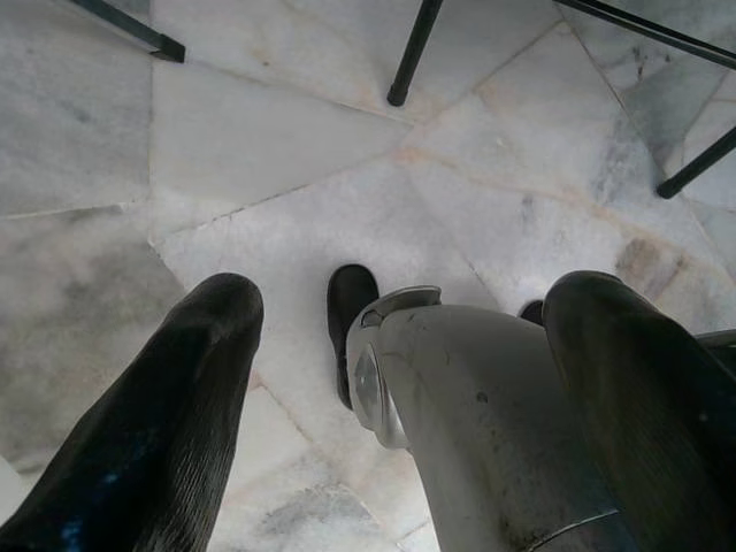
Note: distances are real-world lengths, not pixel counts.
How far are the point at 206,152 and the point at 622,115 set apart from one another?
0.56m

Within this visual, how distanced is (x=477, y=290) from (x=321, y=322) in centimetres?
21.3

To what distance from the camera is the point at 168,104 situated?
0.57 metres

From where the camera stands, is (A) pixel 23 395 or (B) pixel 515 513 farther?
(A) pixel 23 395

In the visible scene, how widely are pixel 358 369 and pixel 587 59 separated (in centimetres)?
53.4

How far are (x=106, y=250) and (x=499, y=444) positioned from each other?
0.58m

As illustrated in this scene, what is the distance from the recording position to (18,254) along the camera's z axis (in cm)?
56.0

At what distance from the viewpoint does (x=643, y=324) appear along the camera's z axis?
0.08m

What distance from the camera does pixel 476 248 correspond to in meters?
0.62

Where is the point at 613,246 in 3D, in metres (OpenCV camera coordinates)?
(0.335, -0.043, 0.643)

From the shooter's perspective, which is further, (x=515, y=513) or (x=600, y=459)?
(x=515, y=513)

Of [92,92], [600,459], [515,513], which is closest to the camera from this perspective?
[600,459]

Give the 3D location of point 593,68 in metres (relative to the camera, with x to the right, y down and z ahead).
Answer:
(0.299, -0.283, 0.624)

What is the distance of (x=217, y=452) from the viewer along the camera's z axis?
0.07 meters

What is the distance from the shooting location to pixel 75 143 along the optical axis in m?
0.56

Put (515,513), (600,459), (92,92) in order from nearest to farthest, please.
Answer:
(600,459), (515,513), (92,92)

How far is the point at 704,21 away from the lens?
68.0 cm

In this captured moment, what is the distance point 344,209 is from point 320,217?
0.03 metres

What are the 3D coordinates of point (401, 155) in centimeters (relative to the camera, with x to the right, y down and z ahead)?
(3.9, -15.7, 60.2)

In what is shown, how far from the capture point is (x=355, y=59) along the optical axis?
1.930 ft

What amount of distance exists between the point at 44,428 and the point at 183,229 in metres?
0.30

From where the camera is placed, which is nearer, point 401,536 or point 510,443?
point 510,443

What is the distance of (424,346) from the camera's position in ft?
0.64
